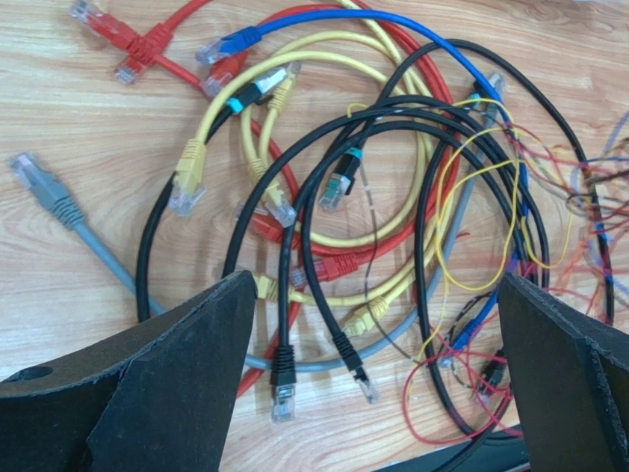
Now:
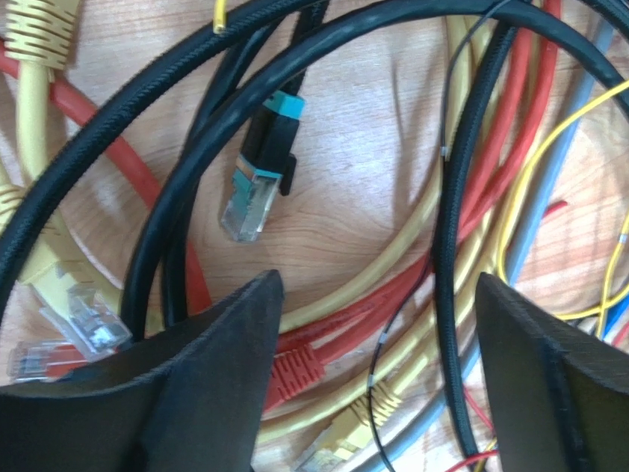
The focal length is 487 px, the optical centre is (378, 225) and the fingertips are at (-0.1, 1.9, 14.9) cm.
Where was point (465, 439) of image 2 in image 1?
[426, 338]
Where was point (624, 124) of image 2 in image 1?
[491, 200]
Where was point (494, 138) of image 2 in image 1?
[434, 191]
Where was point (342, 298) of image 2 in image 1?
[369, 240]
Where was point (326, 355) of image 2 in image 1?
[361, 264]
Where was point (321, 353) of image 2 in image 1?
[360, 261]
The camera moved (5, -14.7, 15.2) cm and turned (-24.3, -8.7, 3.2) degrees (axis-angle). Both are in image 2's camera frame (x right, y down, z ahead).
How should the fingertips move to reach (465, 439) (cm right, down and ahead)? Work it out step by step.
Match in image 1: (426, 338)
Lens distortion: small
Without the rotation = (426, 338) rotated by (24.3, 8.7, -3.2) degrees = (503, 123)
Disparity in y = 123 − 439 = -316 px
Pixels from centre = 123 − 225 = -102 px
Depth = (focal length × move down − pixels from centre × move ahead) / disparity = (487 × (-14.7) − (-102) × 15.2) / (-316) = (-7158.9 − (-1550.4)) / (-316) = -5608.5 / (-316) = 17.7 cm
Right of the camera = (x − centre x) × depth / focal length = (465 − 378) × 17.7 / 487 = 3.2 cm
Down from the camera = (y − centre y) × depth / focal length = (439 − 225) × 17.7 / 487 = 7.8 cm
From the fingertips = (right, down, depth) − fingertips = (3.2, 7.8, 17.7) − (-0.1, 1.9, 14.9) = (3.3, 5.9, 2.8) cm
Would the fingertips close on that exact spot? no
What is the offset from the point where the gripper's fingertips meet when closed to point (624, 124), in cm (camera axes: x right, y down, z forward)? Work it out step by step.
Match in image 1: (491, 200)
Lens distortion: small
Without the rotation = (491, 200) rotated by (24.3, 8.7, -3.2) degrees = (586, -44)
Disparity in y = -44 − 124 = -168 px
Pixels from centre = -44 − 225 = -269 px
Depth = (focal length × move down − pixels from centre × move ahead) / disparity = (487 × (-14.7) − (-269) × 15.2) / (-168) = (-7158.9 − (-4088.8)) / (-168) = -3070.1 / (-168) = 18.3 cm
Right of the camera = (x − centre x) × depth / focal length = (624 − 378) × 18.3 / 487 = 9.2 cm
Down from the camera = (y − centre y) × depth / focal length = (124 − 225) × 18.3 / 487 = -3.8 cm
From the fingertips = (right, down, depth) − fingertips = (9.2, -3.8, 18.3) − (-0.1, 1.9, 14.9) = (9.3, -5.7, 3.4) cm
Would the fingertips close on that exact spot? no
